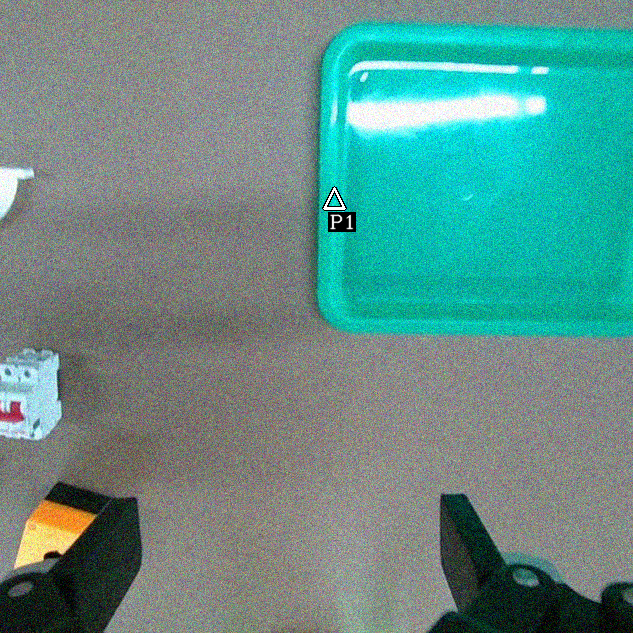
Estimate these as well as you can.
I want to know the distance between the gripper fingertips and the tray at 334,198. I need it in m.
0.331 m

